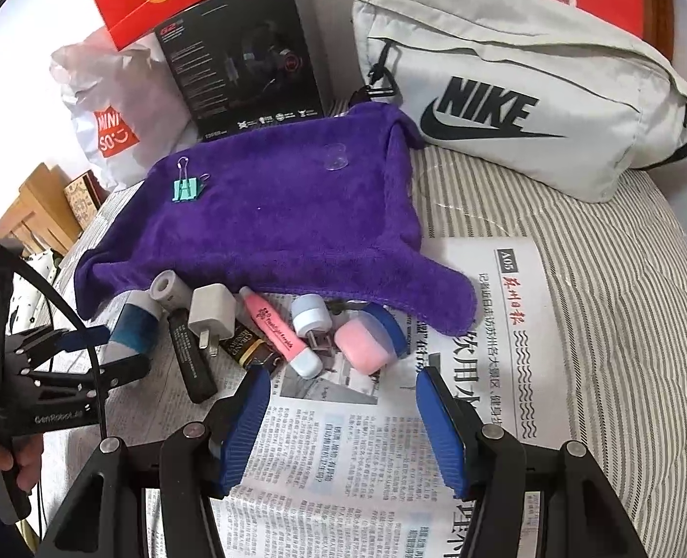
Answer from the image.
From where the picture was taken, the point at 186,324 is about 20.6 cm away.
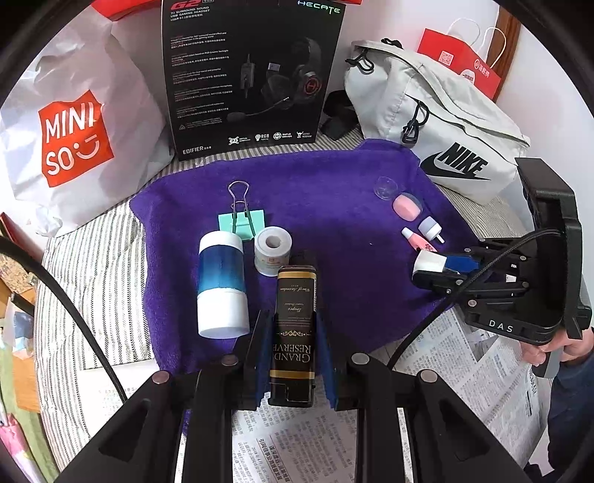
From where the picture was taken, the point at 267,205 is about 23.3 cm away.
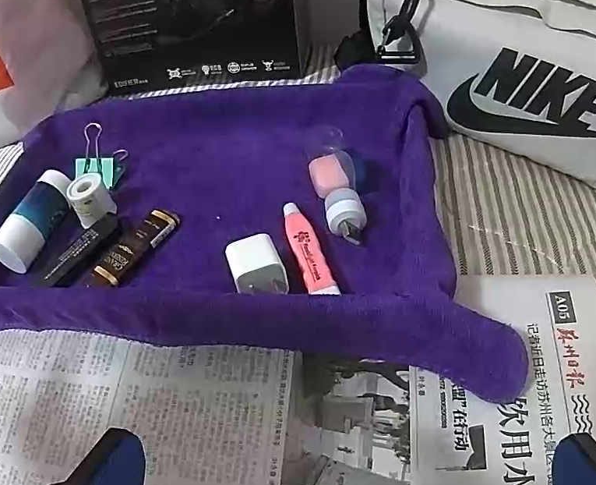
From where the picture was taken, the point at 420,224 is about 25.4 cm away.
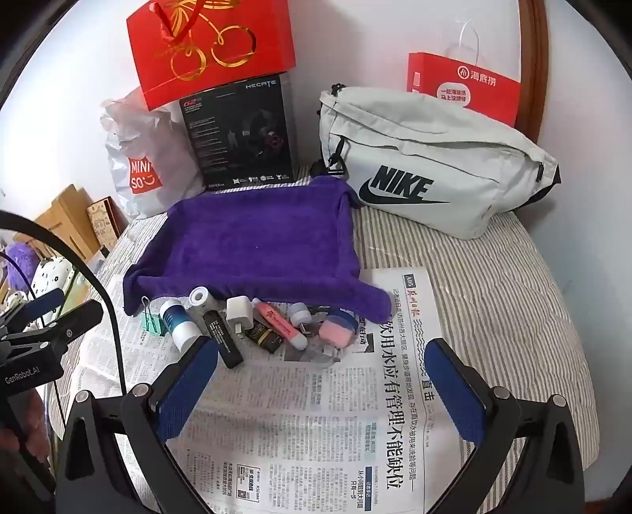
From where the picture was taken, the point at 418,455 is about 16.3 cm away.
